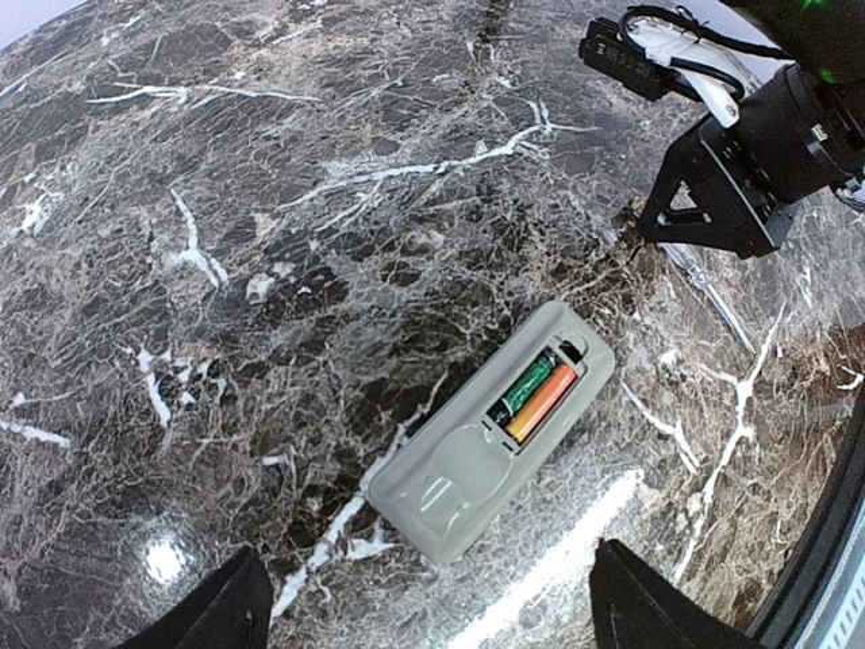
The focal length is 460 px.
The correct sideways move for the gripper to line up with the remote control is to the right.
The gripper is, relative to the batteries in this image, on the left.
